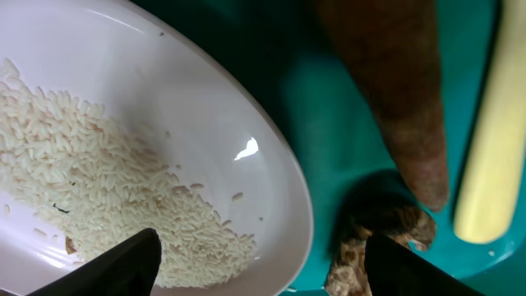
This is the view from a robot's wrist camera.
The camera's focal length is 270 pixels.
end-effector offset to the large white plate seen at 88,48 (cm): 5.6 to the left, 6.4 up and 2.1 forward
